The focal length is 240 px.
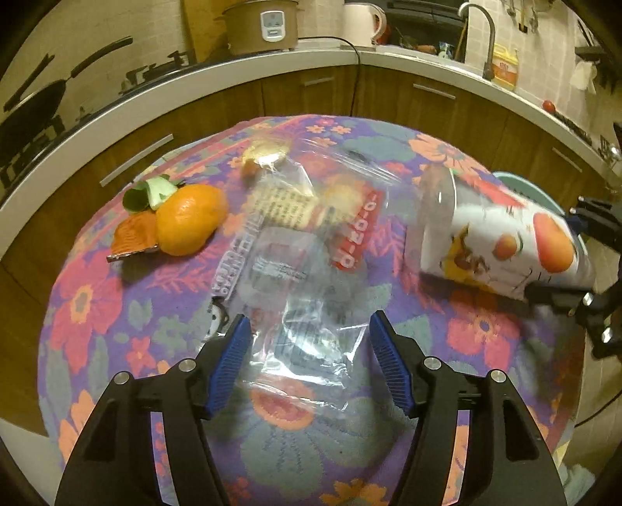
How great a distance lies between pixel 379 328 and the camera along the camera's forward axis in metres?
0.104

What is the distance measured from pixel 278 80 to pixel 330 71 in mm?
209

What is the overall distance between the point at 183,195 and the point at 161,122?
0.246m

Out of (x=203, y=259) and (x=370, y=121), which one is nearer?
(x=203, y=259)

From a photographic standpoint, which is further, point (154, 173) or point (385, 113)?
point (385, 113)

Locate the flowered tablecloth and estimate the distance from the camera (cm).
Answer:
(116, 311), 14.2 cm

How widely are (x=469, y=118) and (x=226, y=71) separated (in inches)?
27.02

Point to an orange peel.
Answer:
(191, 217)

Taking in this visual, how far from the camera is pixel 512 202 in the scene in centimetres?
10.4

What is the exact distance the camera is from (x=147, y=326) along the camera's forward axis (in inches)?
5.35

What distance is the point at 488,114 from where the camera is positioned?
1.555ft

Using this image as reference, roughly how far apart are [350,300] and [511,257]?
0.103 metres

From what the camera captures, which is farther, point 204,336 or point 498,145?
point 498,145

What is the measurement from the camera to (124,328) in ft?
0.438

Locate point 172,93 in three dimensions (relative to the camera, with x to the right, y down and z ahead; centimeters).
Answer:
(-21.6, -25.7, 26.0)

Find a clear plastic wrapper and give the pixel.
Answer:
(306, 268)

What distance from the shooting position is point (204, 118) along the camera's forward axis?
347 millimetres

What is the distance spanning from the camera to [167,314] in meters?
0.142

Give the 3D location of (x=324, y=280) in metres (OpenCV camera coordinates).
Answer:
(0.008, 0.014, 0.149)

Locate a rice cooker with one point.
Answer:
(260, 25)

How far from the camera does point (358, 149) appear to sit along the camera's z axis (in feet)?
0.845
